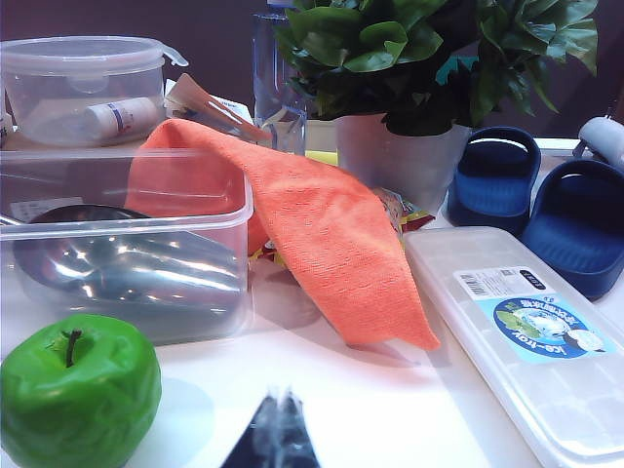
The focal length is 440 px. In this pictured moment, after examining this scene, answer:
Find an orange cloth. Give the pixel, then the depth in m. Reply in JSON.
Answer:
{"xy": [322, 234], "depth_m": 0.329}

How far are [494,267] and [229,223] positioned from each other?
0.23 metres

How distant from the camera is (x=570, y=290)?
35.1cm

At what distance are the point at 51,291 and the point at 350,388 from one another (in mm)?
205

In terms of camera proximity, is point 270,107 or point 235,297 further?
point 270,107

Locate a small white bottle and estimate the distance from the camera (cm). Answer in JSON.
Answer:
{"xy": [116, 117], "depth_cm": 42.5}

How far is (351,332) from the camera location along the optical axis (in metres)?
0.32

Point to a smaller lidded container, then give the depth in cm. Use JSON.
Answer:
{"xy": [77, 93], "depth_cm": 40.4}

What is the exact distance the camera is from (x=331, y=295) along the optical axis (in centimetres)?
31.3

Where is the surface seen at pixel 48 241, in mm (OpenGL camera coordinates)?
(-162, -5, -269)

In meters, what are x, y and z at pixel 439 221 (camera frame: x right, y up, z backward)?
(0.140, 0.012, -0.512)

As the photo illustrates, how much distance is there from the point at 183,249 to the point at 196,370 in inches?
3.36

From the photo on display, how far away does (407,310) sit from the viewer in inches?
11.77

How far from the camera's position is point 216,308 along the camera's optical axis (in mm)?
317

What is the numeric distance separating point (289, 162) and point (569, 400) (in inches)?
10.03

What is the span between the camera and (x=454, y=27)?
33.9cm

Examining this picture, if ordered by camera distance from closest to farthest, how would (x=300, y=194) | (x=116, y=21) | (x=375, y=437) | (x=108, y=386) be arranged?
(x=108, y=386)
(x=375, y=437)
(x=300, y=194)
(x=116, y=21)

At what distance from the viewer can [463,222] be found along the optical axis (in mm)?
497

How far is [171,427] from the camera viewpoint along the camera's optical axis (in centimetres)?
26.6

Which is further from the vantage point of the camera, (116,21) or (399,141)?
(116,21)
